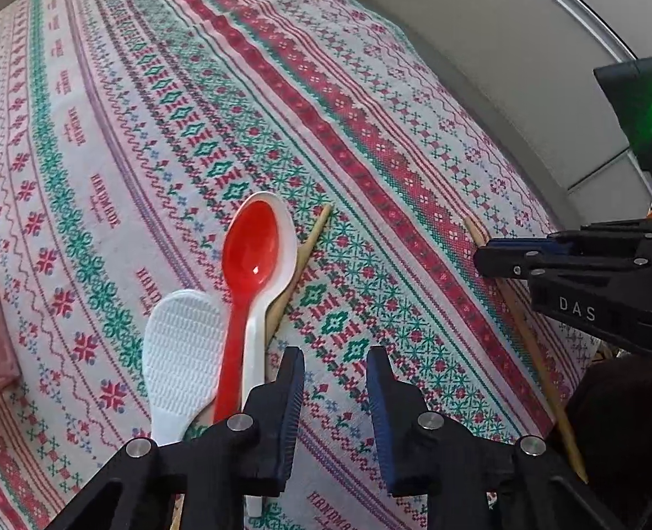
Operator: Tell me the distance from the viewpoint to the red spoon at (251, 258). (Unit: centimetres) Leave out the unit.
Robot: 16
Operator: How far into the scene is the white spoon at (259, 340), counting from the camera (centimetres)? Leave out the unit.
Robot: 15
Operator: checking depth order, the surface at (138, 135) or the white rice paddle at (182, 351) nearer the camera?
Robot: white rice paddle at (182, 351)
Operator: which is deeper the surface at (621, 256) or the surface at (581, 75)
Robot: surface at (581, 75)
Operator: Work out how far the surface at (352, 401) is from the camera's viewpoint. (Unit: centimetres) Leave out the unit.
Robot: 16
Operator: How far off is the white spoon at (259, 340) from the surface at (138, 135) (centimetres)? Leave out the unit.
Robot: 15
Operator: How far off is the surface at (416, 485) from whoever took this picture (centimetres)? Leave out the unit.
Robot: 6
